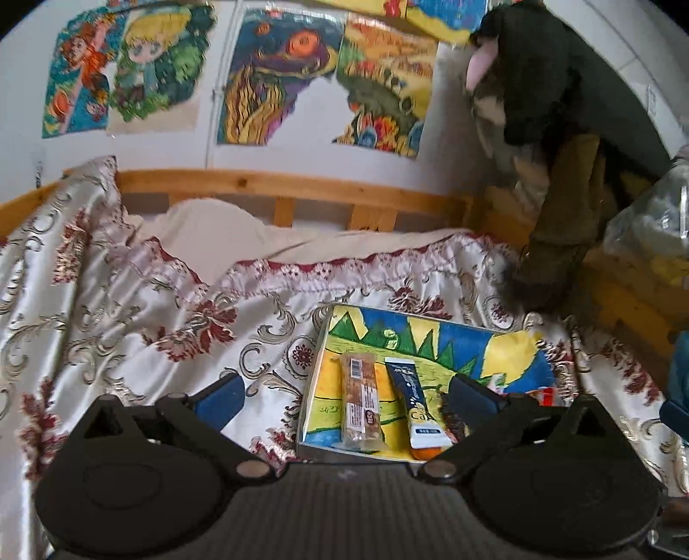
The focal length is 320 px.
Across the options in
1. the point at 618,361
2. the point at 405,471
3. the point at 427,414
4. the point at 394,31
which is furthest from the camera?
the point at 394,31

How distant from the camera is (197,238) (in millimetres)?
584

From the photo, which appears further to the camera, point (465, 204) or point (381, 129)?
point (465, 204)

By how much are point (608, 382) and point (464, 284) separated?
0.347 metres

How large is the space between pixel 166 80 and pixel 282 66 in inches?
11.32

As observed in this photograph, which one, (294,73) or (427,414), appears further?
(294,73)

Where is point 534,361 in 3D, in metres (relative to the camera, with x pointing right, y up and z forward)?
(0.303, -0.100, 0.448)

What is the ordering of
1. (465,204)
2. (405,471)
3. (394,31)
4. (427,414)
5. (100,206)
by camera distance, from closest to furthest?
(405,471), (427,414), (100,206), (394,31), (465,204)

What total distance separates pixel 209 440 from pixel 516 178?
0.751 meters

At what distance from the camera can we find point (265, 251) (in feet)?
2.075

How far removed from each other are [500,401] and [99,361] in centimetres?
39.8

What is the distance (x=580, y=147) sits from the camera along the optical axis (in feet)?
1.317

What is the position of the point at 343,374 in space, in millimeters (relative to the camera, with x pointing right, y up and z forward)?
(-5, -90, 374)

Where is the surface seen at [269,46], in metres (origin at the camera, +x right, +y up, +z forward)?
(-0.186, 0.600, 0.565)

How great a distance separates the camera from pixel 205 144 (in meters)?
0.648

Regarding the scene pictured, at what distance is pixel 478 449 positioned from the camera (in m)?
0.066

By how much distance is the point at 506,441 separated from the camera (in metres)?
0.067

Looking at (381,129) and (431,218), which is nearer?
(381,129)

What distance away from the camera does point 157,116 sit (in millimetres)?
575

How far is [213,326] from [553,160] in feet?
2.182

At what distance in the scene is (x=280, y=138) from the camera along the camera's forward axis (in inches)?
27.19

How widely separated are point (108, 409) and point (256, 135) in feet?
2.469

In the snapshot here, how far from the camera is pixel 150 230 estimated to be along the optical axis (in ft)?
1.764
